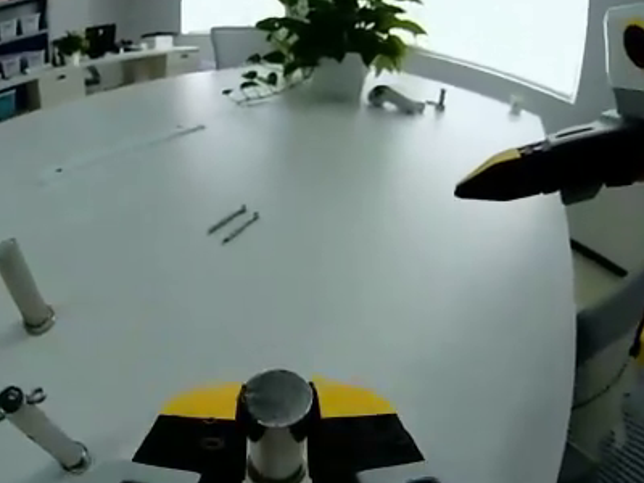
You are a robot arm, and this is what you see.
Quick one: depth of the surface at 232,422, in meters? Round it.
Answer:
0.08 meters
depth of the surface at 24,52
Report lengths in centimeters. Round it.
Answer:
272 centimeters
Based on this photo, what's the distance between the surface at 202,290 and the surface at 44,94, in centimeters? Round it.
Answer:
278 centimeters
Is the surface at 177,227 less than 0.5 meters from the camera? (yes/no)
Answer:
Yes
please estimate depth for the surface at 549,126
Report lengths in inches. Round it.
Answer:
70 inches
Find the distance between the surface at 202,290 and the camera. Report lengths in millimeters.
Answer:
226 millimeters
